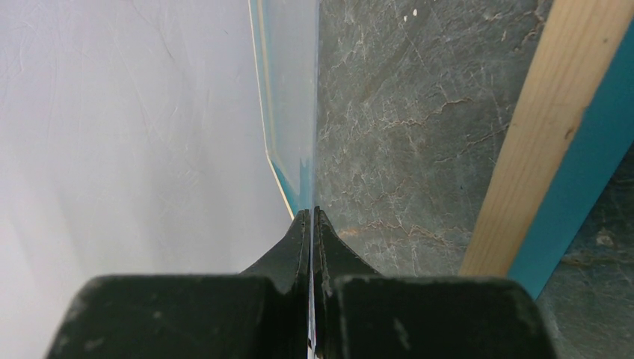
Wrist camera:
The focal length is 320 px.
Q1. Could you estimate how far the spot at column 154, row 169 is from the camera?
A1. 547 millimeters

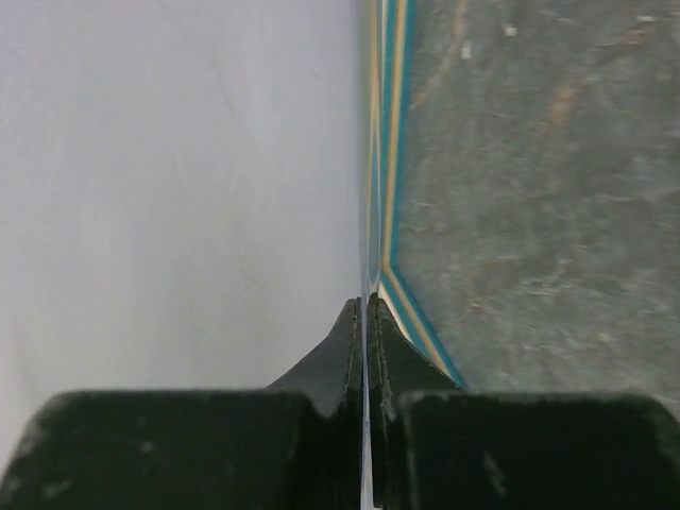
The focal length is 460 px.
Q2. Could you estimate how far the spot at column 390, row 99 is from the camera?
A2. 385 millimeters

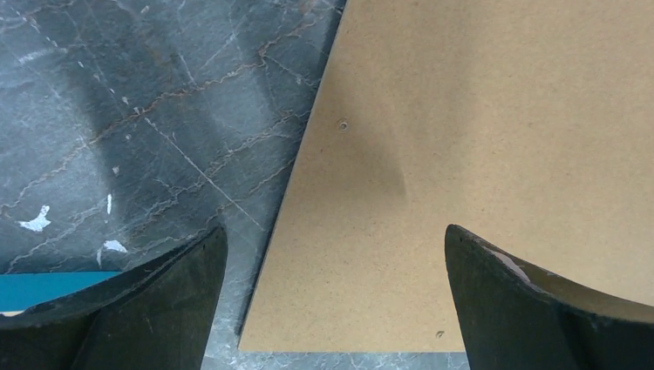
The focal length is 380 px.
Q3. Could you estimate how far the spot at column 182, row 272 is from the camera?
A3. 107 millimeters

